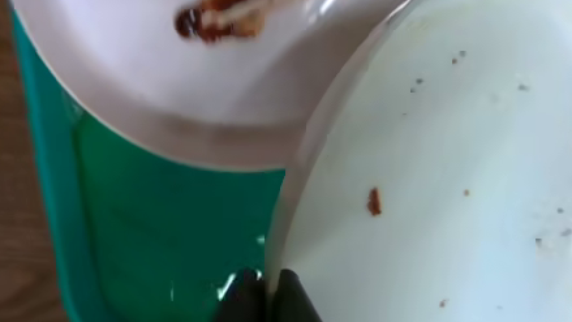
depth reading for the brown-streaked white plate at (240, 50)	18.2 centimeters.
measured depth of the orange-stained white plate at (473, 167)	11.8 centimeters.
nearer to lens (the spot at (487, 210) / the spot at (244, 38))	The spot at (487, 210).
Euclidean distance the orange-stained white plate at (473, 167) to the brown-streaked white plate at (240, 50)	10.8 centimeters.
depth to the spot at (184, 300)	22.2 centimeters.
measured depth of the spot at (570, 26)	11.5 centimeters.
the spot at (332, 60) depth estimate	18.4 centimeters.
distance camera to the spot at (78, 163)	19.8 centimeters.
